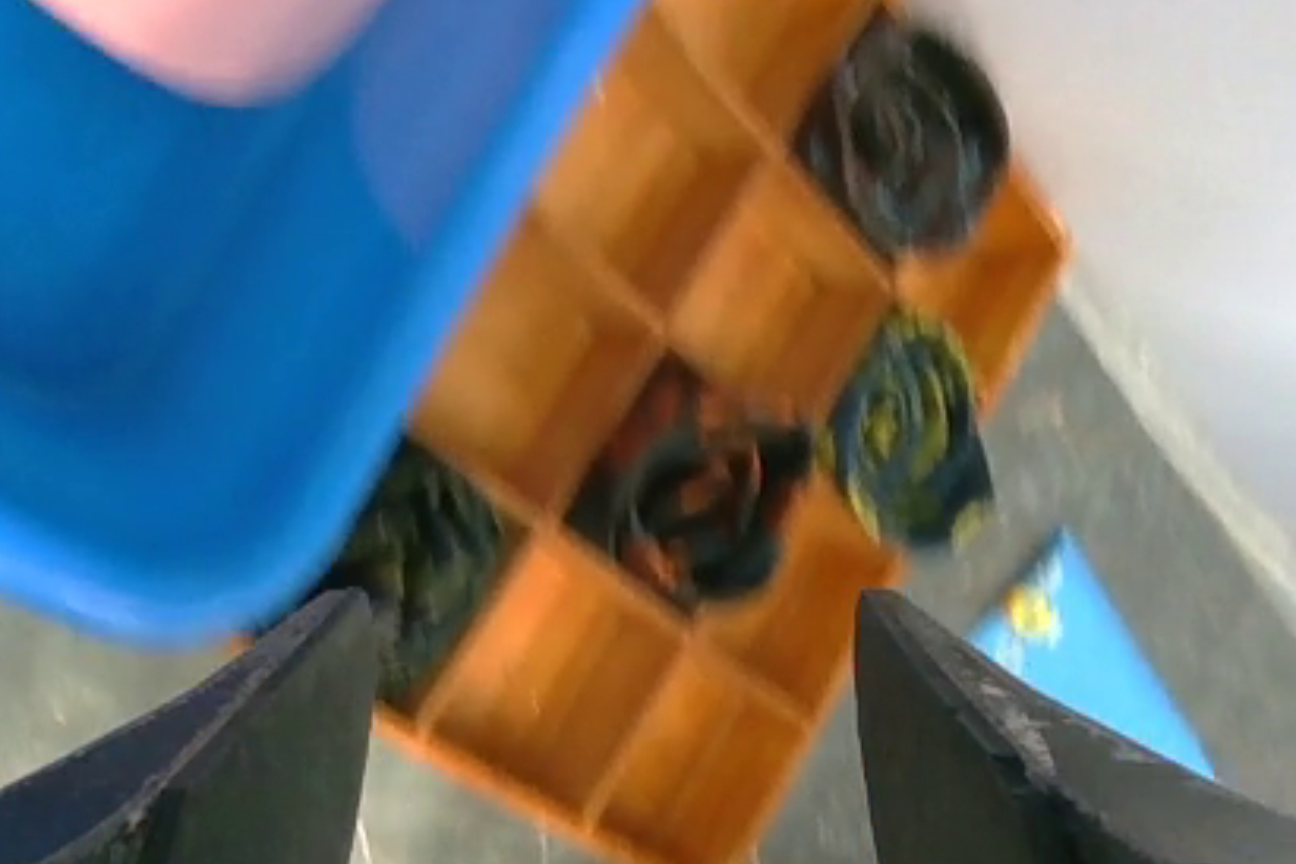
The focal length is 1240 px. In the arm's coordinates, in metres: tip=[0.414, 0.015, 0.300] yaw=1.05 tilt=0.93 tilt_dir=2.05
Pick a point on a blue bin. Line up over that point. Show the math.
Blue bin: at (80, 332)
Where the gripper would land: (98, 426)
Offset right in the image ≈ 0.002 m
Offset up in the image ≈ 0.027 m
Image right, in the arm's axes = (cos(yaw), sin(yaw)) = (cos(1.05), sin(1.05)) = (0.498, 0.867)
Image up, in the arm's axes = (-sin(yaw), cos(yaw)) = (-0.867, 0.498)
Move = offset right * image right + offset up * image up = 0.002 * (0.498, 0.867) + 0.027 * (-0.867, 0.498) = (-0.022, 0.015) m
Target = tip + move = (0.414, 0.015) + (-0.022, 0.015) = (0.392, 0.030) m
Length of the move = sqrt((-0.022)^2 + 0.015^2) = 0.027 m
Lined up before the move (within 0.02 m)? 0.027 >= 0.02, so no
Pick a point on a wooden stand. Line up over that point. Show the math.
Wooden stand: at (641, 726)
Where the gripper would land: (98, 426)
Offset right in the image ≈ 0.187 m
Offset up in the image ≈ -0.129 m
Image right, in the arm's axes = (cos(yaw), sin(yaw)) = (cos(1.05), sin(1.05)) = (0.498, 0.867)
Image up, in the arm's axes = (-sin(yaw), cos(yaw)) = (-0.867, 0.498)
Move = offset right * image right + offset up * image up = 0.187 * (0.498, 0.867) + (-0.129) * (-0.867, 0.498) = (0.205, 0.098) m
Target = tip + move = (0.414, 0.015) + (0.205, 0.098) = (0.619, 0.113) m
Length of the move = sqrt(0.205^2 + 0.098^2) = 0.227 m
Lined up before the move (within 0.02 m)? 0.227 >= 0.02, so no
